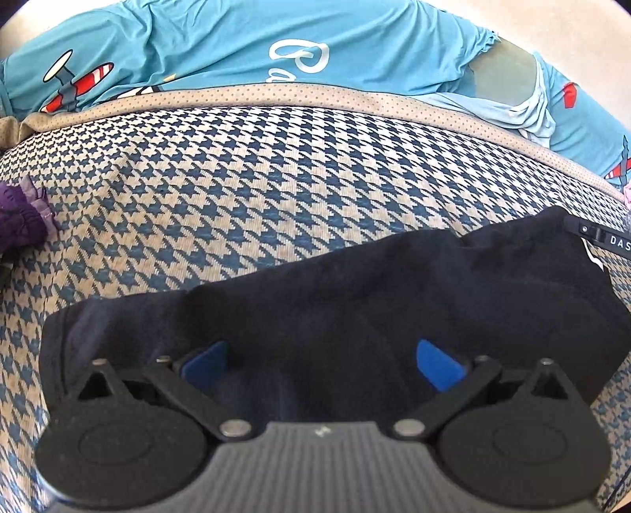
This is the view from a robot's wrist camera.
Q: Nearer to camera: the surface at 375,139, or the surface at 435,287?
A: surface at 435,287
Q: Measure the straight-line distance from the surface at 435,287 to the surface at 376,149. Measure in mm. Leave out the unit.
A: 168
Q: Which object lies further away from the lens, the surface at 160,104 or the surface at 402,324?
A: surface at 160,104
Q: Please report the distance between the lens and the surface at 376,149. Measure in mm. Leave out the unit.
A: 281
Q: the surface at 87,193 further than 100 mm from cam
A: Yes.
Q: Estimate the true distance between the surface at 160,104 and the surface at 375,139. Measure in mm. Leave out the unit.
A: 276
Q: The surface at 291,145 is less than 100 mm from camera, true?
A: No.
